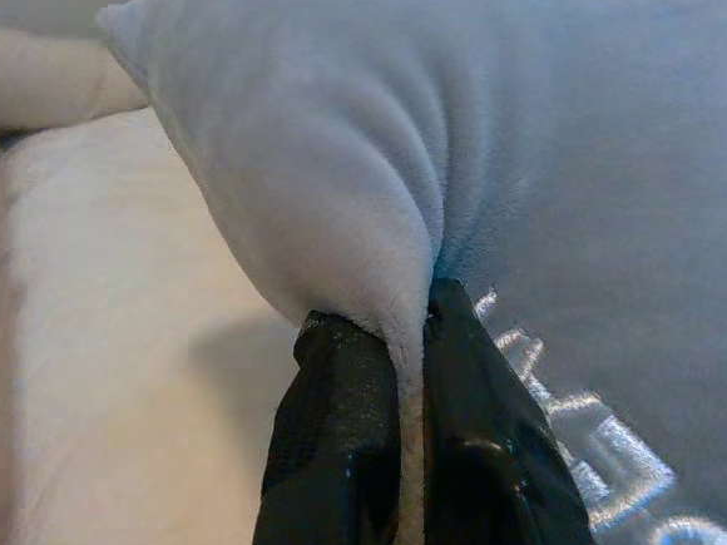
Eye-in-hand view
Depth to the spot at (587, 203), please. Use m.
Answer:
0.106
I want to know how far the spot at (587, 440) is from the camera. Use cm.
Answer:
8.0
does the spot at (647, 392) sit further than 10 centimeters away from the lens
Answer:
No.
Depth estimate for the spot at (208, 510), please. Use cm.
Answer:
29.0
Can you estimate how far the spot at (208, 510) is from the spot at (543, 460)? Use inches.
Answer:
10.9
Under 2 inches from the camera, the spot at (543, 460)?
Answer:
No.
